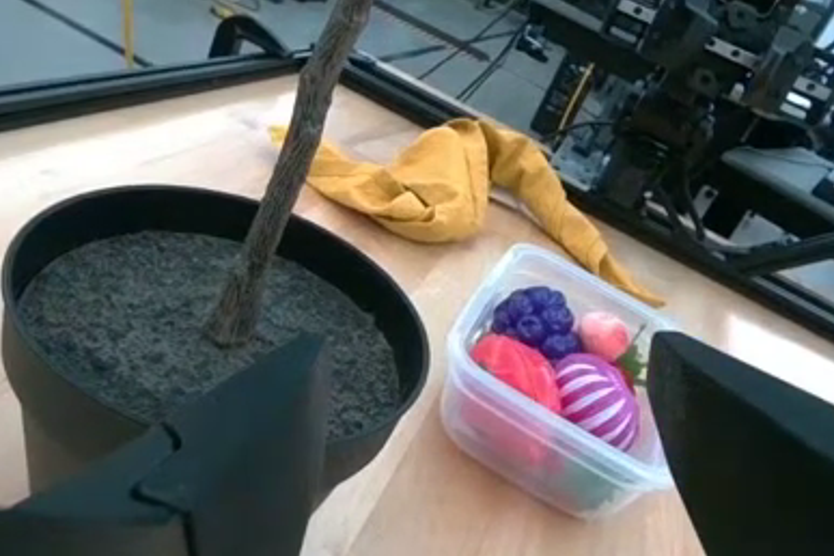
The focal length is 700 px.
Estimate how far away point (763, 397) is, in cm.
8.0
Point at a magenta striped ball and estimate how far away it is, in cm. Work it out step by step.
Location: (595, 395)
Edges: (557, 373), (639, 421)
Apparent size = √((639 - 557)² + (421 - 373)²) = 95 px
True size ≈ 4.6 cm
Depth = focal length · true size / apparent size = 700 · 4.6 / 95 = 33.9 cm
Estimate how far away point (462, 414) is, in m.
0.322
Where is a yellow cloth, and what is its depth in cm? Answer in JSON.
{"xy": [423, 195], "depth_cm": 52.2}
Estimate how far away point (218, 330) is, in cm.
20.8
